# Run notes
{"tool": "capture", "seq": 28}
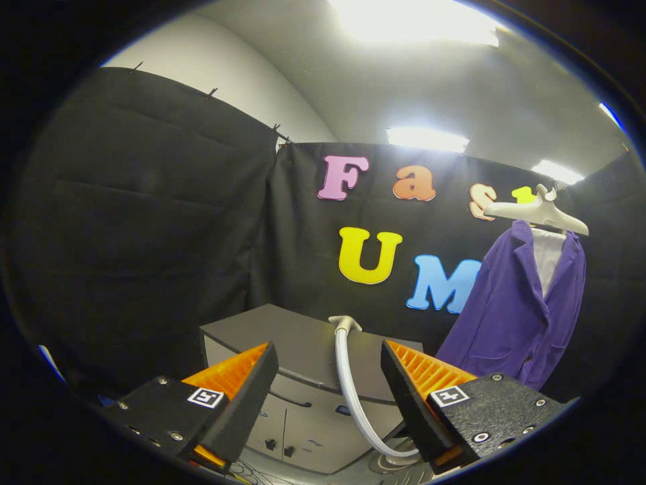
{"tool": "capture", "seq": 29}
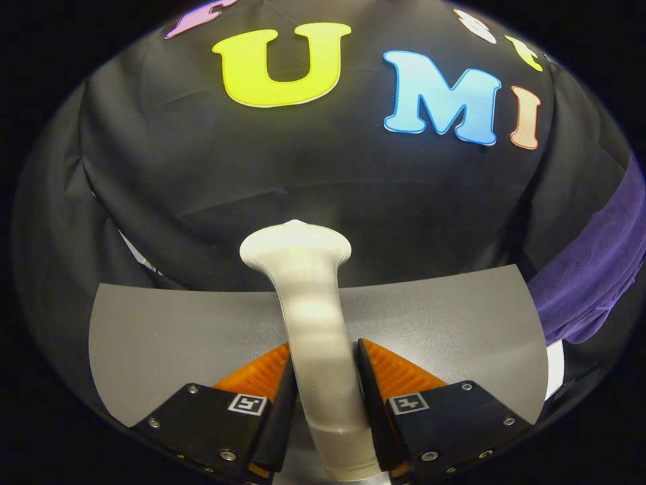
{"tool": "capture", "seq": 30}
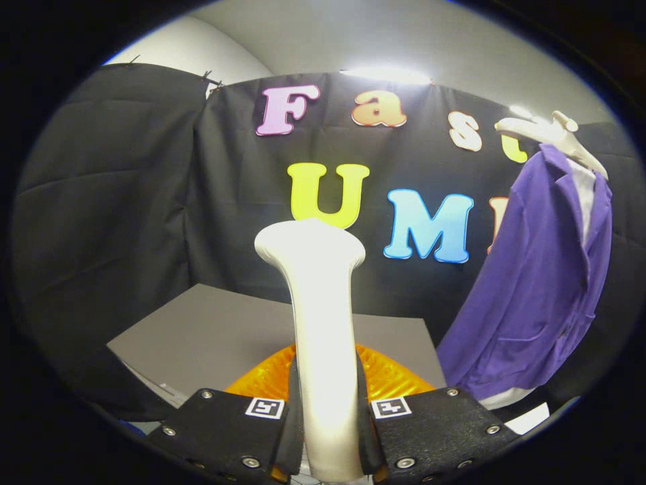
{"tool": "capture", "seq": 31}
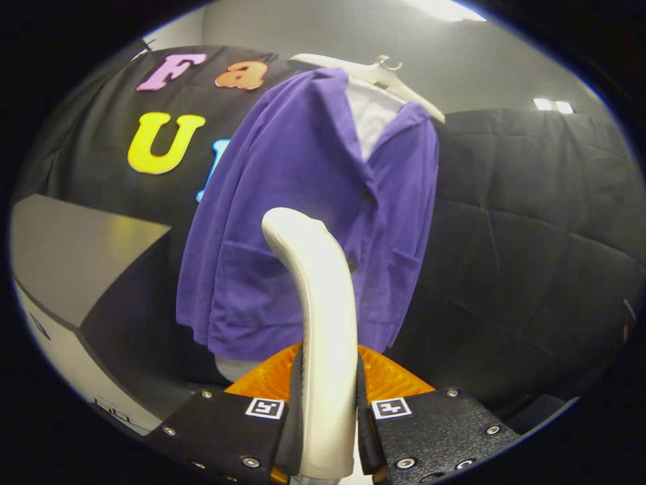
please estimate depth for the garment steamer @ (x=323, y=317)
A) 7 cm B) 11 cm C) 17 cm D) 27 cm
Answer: B
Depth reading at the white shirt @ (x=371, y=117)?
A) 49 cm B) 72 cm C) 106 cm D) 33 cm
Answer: D
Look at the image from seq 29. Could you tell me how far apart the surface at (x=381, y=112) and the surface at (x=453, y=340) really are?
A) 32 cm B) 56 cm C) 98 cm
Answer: B
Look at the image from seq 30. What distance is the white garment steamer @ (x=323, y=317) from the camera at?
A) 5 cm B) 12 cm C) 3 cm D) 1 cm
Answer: B
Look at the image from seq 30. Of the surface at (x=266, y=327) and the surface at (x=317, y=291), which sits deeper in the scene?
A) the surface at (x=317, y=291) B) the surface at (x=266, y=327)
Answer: B
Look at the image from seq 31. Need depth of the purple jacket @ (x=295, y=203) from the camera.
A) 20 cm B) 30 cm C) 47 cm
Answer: B
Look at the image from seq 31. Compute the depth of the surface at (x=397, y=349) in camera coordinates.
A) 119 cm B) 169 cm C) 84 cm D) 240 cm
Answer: C
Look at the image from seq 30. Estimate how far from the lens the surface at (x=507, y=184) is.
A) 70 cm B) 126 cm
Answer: A
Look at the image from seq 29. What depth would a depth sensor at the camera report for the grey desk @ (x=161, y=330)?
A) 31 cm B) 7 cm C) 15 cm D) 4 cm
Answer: C
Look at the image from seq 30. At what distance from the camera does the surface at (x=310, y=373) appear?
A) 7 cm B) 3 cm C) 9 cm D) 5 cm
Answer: C
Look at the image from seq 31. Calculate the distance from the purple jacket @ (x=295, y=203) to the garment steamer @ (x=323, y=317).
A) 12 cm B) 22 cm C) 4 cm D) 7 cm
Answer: B
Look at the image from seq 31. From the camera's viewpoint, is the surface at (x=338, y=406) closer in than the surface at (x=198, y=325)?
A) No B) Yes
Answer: B
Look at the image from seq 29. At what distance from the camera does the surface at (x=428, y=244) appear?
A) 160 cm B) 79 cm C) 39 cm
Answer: B
